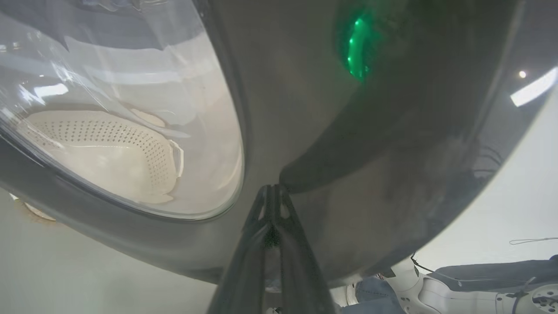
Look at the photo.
i need the depth for point x=117, y=271
=> In camera coordinates, point x=117, y=271 has a depth of 49.1 cm.
i need the depth for point x=104, y=277
=> In camera coordinates, point x=104, y=277 has a depth of 47.0 cm.
i need the depth for point x=135, y=288
=> In camera coordinates, point x=135, y=288 has a depth of 50.2 cm.
i need the depth for point x=80, y=286
=> In camera coordinates, point x=80, y=286 has a depth of 43.3 cm.
